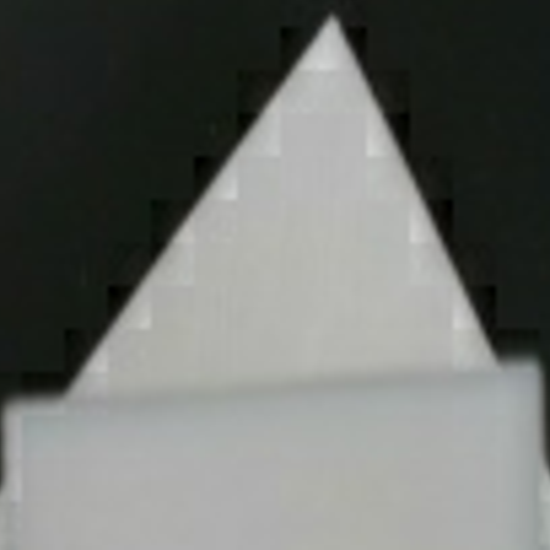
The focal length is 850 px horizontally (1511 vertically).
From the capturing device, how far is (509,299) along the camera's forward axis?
0.150 m

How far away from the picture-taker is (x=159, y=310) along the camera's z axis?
11.7cm

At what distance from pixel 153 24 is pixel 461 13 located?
53mm

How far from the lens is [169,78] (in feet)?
0.481

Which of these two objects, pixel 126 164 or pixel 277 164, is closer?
pixel 277 164

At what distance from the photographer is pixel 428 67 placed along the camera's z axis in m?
0.150

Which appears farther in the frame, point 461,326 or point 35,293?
point 35,293

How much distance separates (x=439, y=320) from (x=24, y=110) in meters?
0.073

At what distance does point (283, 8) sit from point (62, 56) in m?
0.038

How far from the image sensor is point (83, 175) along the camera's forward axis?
145mm

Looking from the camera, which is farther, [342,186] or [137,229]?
[137,229]

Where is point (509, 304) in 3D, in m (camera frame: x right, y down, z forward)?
(0.040, 0.003, 0.149)

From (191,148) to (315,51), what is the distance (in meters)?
0.032

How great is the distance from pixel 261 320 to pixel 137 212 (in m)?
0.036

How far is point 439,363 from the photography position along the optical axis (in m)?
0.120

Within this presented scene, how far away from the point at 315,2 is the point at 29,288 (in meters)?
0.056

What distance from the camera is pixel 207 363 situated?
0.386 feet

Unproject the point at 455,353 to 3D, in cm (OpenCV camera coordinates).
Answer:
(2.5, 0.6, 12.0)

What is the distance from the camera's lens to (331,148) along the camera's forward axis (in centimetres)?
12.1

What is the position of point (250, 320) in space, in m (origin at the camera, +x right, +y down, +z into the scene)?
(-0.003, 0.004, 0.119)

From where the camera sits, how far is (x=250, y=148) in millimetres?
120
